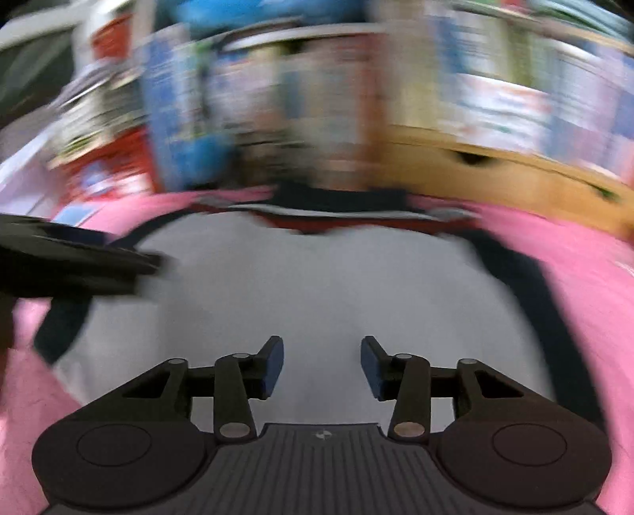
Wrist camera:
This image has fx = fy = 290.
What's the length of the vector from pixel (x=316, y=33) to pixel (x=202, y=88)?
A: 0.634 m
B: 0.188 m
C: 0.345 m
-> B: 0.188 m
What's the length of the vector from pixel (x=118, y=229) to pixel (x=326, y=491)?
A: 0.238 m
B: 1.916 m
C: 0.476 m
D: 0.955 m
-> C: 0.476 m
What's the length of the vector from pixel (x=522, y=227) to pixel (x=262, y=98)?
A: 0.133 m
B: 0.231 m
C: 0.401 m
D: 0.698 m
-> C: 0.401 m
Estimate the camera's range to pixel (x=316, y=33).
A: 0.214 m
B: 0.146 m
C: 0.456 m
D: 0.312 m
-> D: 0.312 m
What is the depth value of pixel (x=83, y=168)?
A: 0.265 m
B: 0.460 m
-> B: 0.460 m
